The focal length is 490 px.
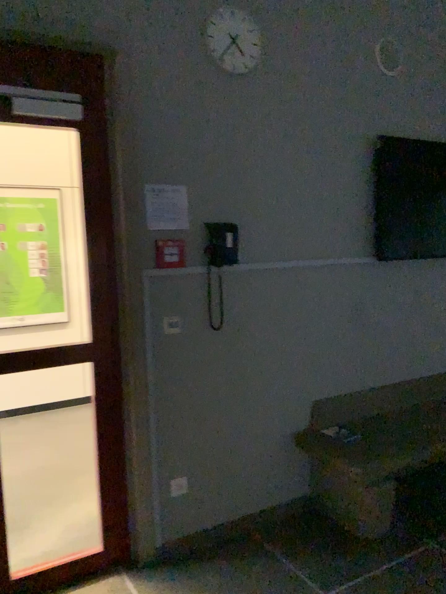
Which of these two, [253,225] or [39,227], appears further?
[39,227]

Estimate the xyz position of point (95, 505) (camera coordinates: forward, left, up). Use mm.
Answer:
(2883, 741, -1260)

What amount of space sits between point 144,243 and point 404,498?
6.80ft

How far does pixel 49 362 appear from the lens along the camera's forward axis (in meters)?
2.18

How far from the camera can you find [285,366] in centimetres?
276

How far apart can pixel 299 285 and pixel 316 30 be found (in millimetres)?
1398

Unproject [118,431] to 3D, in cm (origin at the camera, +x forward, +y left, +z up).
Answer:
(233, 49, -67)

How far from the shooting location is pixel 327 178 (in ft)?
9.28

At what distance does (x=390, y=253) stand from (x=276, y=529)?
5.62 feet

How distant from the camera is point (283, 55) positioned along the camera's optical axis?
2.61m

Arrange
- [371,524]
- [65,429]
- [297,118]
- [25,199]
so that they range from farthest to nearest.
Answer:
[25,199] > [65,429] > [297,118] > [371,524]

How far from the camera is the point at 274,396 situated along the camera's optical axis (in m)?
2.73

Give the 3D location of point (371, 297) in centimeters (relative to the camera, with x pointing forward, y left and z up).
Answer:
(305, -93, -4)

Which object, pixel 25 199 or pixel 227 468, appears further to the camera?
pixel 25 199

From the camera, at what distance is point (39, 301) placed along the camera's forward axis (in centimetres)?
463

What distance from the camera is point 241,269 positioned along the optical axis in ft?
8.46

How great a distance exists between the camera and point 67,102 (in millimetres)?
2105

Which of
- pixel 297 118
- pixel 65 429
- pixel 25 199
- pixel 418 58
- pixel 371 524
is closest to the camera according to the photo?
pixel 371 524

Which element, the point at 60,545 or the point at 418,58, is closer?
the point at 60,545

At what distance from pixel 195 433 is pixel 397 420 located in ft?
3.88

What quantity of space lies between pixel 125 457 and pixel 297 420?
3.32ft

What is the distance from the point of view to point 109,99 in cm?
222

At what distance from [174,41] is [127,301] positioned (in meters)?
1.24
